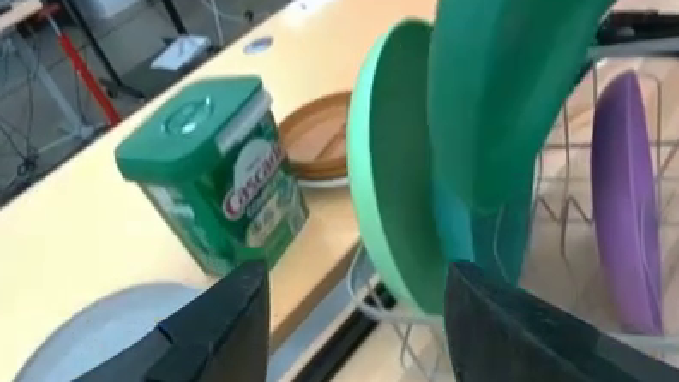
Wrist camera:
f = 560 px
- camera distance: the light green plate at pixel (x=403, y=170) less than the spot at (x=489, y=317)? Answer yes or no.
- no
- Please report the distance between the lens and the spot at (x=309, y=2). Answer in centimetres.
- about 137.6 cm
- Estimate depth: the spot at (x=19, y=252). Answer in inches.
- about 34.7 in
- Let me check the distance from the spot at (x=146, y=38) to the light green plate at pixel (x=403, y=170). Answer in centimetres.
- about 366.7 cm
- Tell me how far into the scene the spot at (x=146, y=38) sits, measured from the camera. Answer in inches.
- about 143.4 in
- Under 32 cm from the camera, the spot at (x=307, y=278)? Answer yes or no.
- no
